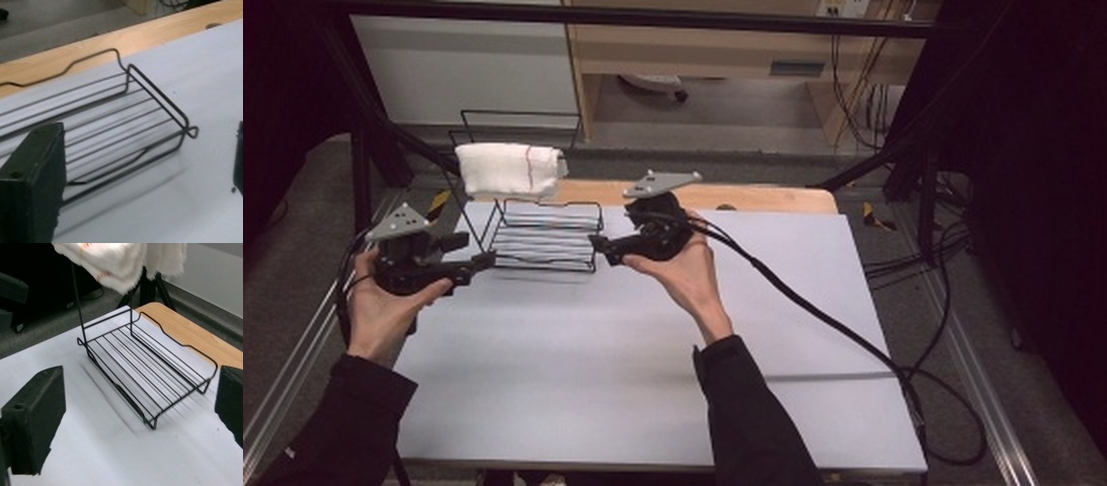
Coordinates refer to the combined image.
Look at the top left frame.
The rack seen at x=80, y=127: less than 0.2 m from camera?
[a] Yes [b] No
[b] No
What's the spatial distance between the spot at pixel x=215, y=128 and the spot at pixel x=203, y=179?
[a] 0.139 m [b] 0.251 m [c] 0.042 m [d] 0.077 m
[d] 0.077 m
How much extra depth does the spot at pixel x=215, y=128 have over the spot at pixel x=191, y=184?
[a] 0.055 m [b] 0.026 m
[a] 0.055 m
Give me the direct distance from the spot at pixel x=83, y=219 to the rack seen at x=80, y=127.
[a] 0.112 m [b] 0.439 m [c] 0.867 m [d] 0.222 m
[a] 0.112 m
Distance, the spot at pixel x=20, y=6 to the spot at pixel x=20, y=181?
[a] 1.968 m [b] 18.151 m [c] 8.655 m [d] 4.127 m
[a] 1.968 m
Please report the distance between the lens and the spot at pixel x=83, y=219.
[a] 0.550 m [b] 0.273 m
[b] 0.273 m
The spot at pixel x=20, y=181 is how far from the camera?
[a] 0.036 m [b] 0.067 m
[b] 0.067 m
